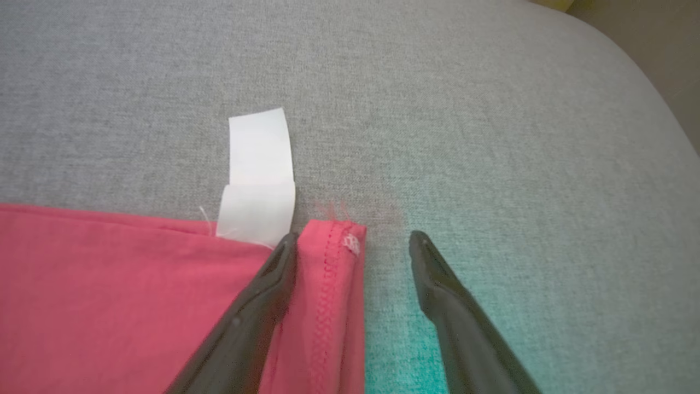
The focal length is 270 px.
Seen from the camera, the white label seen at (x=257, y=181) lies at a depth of 11 cm.
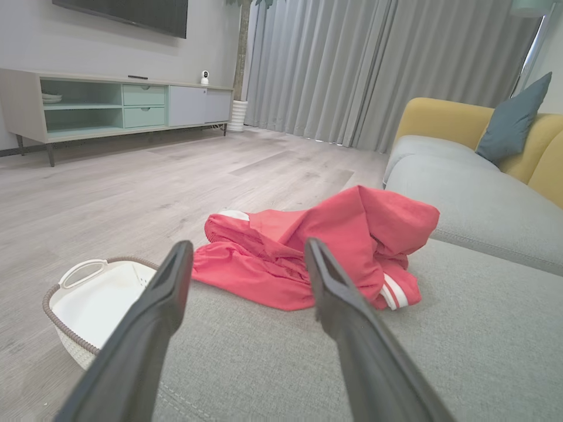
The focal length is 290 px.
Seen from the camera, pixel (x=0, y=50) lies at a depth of 138 cm.
